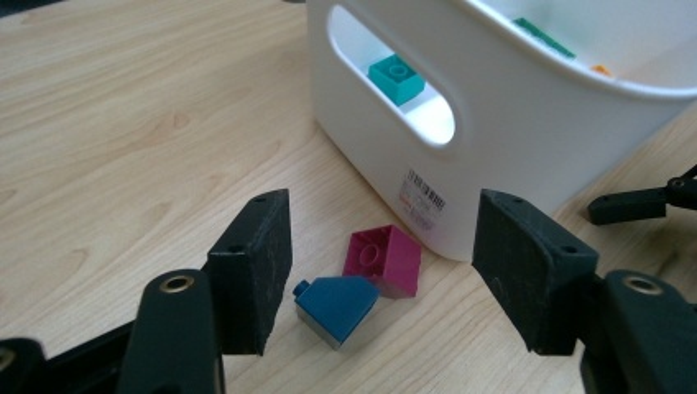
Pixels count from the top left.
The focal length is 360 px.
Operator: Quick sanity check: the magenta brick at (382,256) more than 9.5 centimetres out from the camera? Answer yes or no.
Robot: Yes
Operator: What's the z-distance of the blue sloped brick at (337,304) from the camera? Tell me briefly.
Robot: 17.1 centimetres.
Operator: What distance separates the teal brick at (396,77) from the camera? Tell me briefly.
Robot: Somewhere near 26.3 centimetres.
